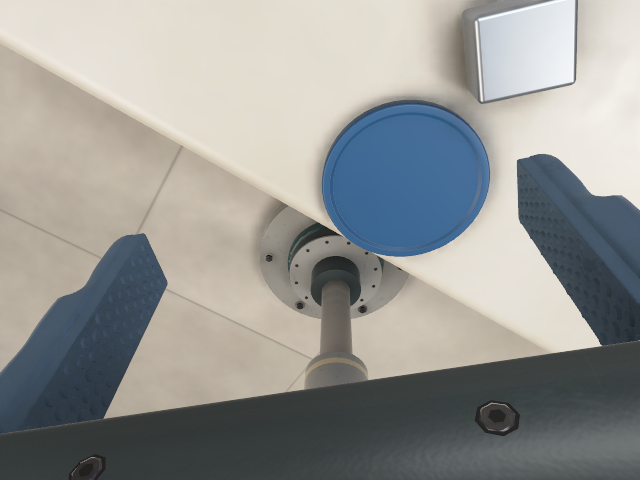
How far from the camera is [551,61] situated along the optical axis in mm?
255

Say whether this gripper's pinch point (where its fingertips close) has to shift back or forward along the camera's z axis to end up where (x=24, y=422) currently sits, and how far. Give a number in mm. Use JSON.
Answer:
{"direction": "back", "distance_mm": 58}

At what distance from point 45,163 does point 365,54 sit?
112.8 centimetres

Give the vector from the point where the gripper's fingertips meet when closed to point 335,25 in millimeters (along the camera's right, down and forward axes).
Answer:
(6, -113, 123)

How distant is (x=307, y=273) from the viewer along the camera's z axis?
1.20 metres

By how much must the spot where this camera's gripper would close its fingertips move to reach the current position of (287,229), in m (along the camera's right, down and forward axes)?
(-0.081, -0.021, 1.058)

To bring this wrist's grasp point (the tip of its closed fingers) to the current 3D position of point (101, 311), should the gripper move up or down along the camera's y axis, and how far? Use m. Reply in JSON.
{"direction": "down", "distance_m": 0.022}

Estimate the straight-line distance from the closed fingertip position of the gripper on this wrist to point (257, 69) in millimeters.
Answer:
170

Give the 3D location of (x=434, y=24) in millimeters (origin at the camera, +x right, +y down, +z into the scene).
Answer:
(62, -117, 275)

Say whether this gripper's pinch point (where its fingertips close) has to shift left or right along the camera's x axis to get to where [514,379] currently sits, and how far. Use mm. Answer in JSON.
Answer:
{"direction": "right", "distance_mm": 21}

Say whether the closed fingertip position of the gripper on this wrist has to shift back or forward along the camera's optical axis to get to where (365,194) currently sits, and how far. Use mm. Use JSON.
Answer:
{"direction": "forward", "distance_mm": 167}

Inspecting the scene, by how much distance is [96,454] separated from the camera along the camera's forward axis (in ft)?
0.21

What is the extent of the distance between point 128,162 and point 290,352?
0.69 metres

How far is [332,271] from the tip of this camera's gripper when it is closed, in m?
0.97

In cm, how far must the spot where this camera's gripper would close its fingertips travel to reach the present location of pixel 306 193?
17.8

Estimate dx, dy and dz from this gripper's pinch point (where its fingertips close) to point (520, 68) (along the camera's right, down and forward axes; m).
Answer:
(0.099, -0.083, 0.104)

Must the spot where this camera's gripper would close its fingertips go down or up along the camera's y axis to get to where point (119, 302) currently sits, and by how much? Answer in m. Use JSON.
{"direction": "down", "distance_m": 0.021}

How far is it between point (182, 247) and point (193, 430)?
50.30 inches

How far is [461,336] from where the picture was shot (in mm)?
1429

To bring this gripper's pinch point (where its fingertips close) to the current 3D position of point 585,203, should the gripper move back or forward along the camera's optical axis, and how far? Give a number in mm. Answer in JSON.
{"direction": "back", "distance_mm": 41}
